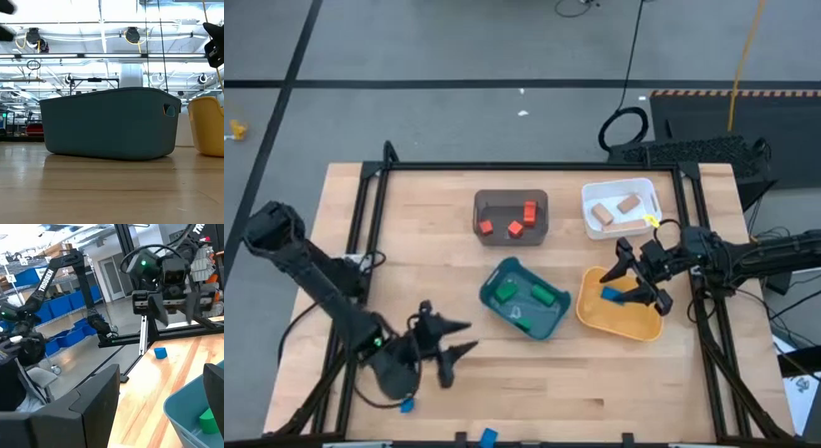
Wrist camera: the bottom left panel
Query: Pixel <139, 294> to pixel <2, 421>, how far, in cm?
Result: 42.3cm
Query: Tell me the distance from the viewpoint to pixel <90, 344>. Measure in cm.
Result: 389.7cm
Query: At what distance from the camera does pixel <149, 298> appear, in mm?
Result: 426mm
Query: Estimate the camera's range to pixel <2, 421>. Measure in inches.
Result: 1.5in
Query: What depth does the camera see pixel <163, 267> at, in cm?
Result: 41.6cm
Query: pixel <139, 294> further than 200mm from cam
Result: yes
